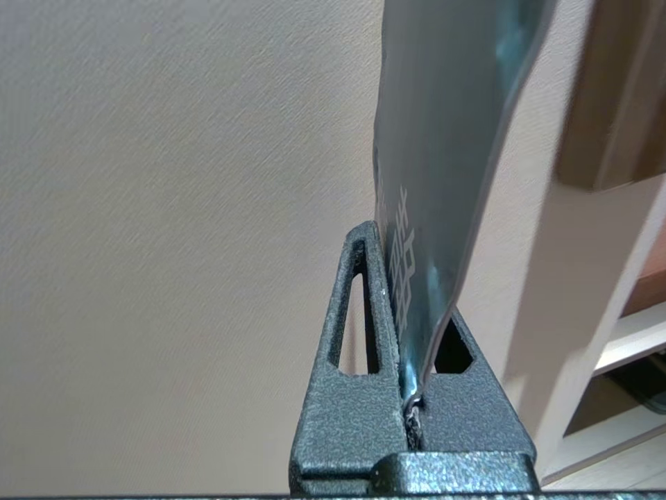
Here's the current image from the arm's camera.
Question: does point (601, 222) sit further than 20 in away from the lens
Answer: No.

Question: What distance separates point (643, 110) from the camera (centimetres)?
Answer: 17.6 cm.

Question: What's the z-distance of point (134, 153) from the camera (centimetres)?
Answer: 13.7 cm.

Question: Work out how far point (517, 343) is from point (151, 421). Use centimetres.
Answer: 22.0 cm.

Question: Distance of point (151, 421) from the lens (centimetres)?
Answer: 20.8 cm.

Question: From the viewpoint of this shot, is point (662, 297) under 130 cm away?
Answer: Yes.

